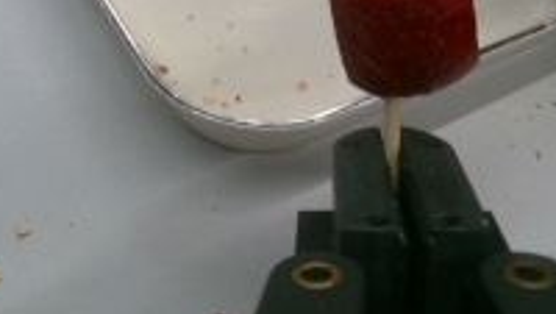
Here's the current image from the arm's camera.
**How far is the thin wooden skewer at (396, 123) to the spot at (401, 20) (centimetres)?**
A straight line from the thin wooden skewer at (396, 123) to the spot at (401, 20) would be 1.9 cm long.

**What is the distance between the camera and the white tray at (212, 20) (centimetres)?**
By my estimate, the white tray at (212, 20) is 16.9 cm from the camera.

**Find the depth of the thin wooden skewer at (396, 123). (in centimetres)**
By my estimate, the thin wooden skewer at (396, 123) is 9.1 cm from the camera.

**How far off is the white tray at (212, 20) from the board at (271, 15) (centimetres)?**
The distance from the board at (271, 15) to the white tray at (212, 20) is 1.7 cm.

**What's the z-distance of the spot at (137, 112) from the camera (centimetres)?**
The depth of the spot at (137, 112) is 15.2 cm.

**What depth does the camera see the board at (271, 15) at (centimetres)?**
In camera coordinates, the board at (271, 15) has a depth of 17.3 cm.

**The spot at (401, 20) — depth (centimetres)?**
The distance between the lens and the spot at (401, 20) is 7.7 cm.

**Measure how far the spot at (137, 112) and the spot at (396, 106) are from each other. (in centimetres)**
Measured point to point, the spot at (137, 112) and the spot at (396, 106) are 8.0 cm apart.

